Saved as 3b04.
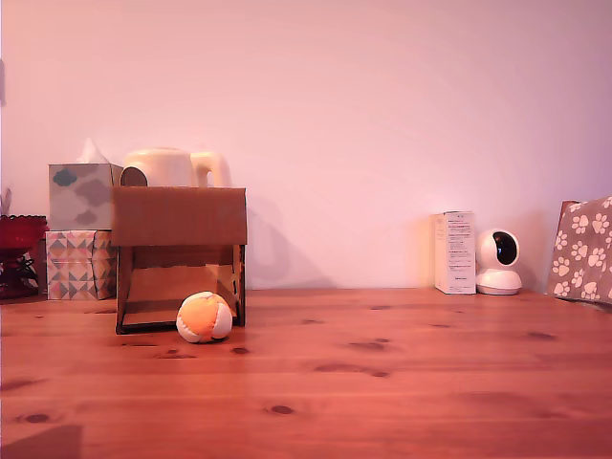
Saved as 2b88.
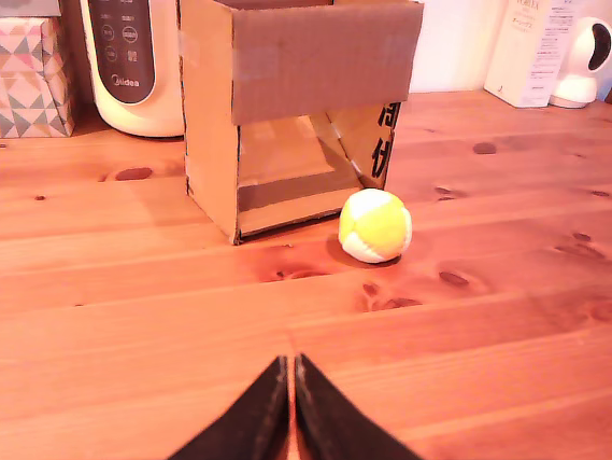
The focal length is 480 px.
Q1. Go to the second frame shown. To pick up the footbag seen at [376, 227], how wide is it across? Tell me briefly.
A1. Maybe 5.5 centimeters.

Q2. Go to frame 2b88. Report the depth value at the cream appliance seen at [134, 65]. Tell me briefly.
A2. About 50.1 centimeters from the camera.

